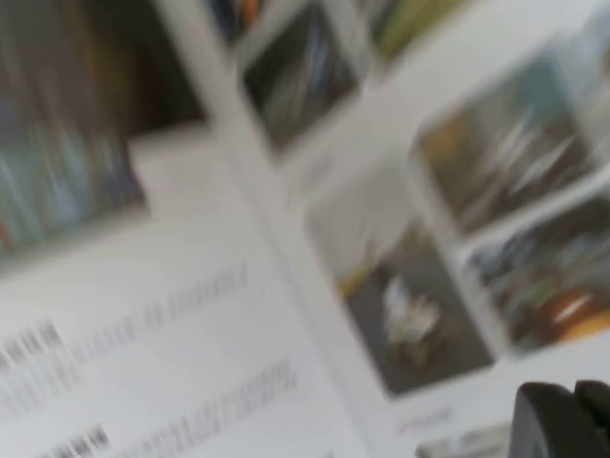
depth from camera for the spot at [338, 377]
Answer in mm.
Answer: 230 mm
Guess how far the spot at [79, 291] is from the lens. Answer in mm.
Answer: 201 mm
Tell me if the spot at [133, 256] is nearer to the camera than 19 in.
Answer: Yes
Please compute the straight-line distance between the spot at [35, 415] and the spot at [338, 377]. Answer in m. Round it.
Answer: 0.09 m
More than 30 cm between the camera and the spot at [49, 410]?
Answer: No
